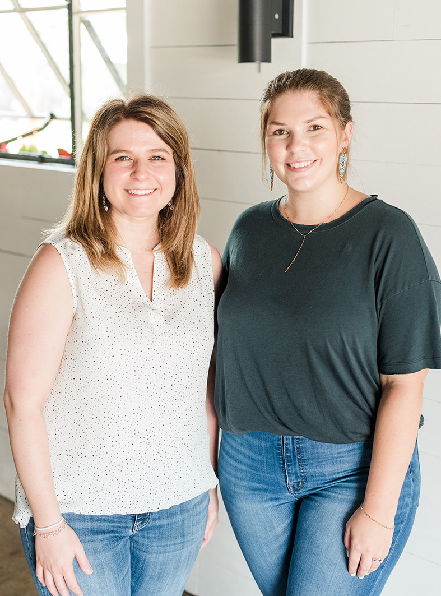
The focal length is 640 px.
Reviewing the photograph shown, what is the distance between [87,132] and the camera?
1517 millimetres

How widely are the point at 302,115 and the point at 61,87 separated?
1742 mm

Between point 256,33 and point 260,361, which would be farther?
point 256,33

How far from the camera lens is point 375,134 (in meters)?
1.81

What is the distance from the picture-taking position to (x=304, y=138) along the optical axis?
1.46 m

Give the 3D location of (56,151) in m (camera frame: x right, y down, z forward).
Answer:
(-0.74, -0.66, 2.89)

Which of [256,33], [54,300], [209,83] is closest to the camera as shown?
[54,300]

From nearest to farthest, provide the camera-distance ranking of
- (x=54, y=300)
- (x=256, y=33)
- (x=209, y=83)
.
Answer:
(x=54, y=300) < (x=256, y=33) < (x=209, y=83)

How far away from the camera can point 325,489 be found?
144cm

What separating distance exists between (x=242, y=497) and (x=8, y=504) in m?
2.20

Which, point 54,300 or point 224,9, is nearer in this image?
point 54,300

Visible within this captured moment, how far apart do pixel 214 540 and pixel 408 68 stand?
186 centimetres

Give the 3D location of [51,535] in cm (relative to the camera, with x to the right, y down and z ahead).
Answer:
(-36, 51, 136)

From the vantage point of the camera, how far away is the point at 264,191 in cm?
209

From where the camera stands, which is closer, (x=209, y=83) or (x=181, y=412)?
(x=181, y=412)

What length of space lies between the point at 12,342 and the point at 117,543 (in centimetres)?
51

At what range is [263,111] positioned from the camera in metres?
1.56

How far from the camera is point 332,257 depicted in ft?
4.66

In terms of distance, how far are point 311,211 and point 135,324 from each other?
0.49 metres

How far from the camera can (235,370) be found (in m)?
1.56

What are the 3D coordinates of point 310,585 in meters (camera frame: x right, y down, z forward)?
(0.20, 0.63, 1.41)

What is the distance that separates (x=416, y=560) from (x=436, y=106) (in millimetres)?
1359

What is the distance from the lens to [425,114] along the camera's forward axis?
1705 millimetres
